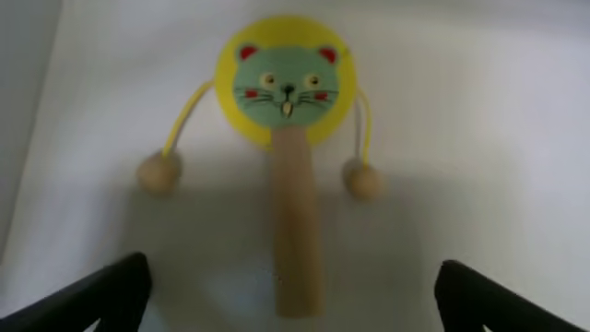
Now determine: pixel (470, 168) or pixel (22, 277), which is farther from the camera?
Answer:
pixel (470, 168)
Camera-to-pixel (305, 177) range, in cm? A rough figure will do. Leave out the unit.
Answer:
10
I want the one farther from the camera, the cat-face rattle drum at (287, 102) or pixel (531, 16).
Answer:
pixel (531, 16)
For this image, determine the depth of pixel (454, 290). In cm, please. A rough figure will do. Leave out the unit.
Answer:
9
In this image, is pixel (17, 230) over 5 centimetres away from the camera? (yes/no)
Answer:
Yes.
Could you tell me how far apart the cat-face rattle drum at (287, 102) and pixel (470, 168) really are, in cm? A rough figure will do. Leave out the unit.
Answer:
8
